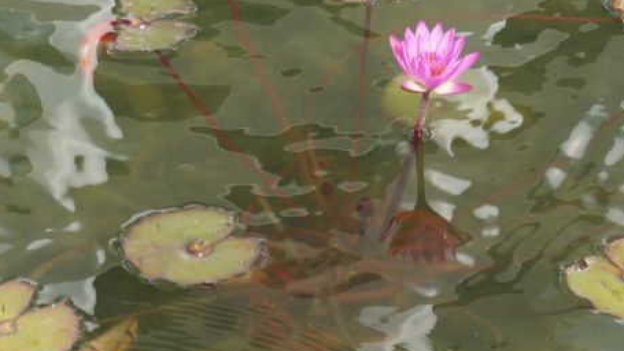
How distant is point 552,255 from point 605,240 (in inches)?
3.6

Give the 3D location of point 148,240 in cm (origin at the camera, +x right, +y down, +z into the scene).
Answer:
(-26, 10, 198)

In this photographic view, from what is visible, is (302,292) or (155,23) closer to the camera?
(302,292)

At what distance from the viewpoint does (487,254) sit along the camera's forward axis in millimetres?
2066

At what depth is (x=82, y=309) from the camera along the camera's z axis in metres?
1.92

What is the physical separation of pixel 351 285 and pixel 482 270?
0.21m

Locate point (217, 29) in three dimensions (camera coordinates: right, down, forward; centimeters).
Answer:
(-18, -27, 236)

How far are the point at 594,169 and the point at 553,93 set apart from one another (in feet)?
0.60

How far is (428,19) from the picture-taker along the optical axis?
240cm

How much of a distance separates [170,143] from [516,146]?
1.96 feet

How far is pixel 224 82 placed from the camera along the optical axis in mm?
2282

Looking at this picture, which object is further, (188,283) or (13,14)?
(13,14)

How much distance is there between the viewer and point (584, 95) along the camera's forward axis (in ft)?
7.56

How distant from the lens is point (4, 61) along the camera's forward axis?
2.29 metres

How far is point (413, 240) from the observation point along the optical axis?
6.81ft

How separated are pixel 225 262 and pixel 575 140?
68cm

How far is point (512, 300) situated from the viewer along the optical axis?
2.00 m

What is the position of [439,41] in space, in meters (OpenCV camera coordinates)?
(0.21, -0.22, 2.14)

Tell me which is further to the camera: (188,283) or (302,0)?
(302,0)

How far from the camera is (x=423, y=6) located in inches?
95.4

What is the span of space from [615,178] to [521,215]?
0.62ft
